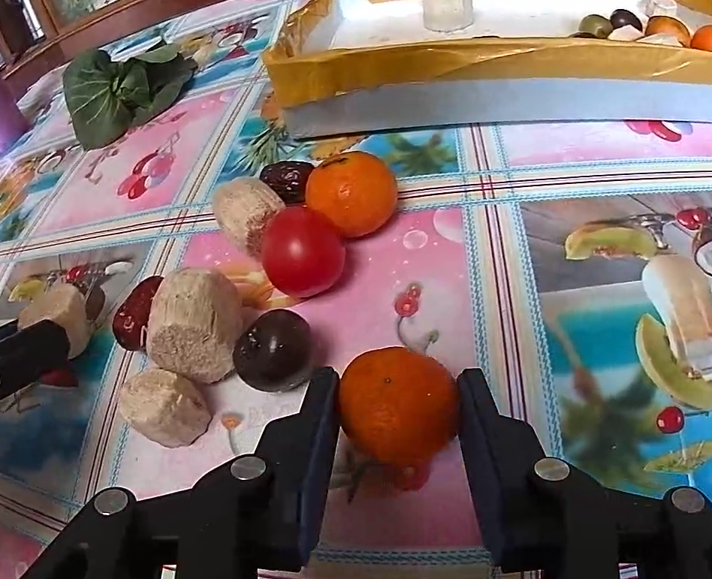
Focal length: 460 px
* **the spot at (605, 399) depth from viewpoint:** 11.8 centimeters
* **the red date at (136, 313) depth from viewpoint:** 15.8 centimeters
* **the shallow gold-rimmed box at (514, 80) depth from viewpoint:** 18.1 centimeters
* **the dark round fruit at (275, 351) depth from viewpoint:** 13.1 centimeters
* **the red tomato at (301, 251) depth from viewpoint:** 15.1 centimeters
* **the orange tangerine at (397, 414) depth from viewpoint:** 10.4 centimeters
